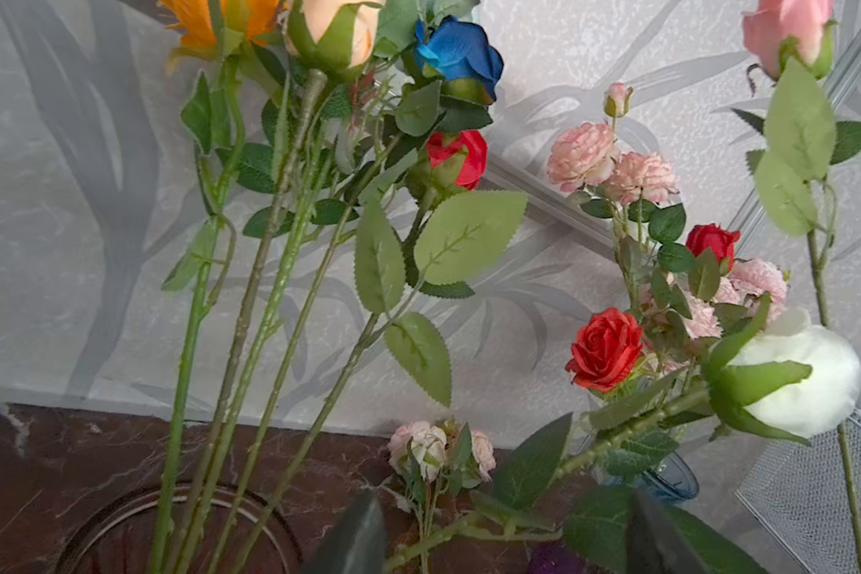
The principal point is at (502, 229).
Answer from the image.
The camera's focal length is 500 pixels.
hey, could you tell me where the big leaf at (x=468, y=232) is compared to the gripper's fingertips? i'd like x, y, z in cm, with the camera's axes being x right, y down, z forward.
-1.8, -5.1, 18.5

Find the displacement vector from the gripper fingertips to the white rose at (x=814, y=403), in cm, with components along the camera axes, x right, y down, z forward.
12.9, 1.5, 11.2

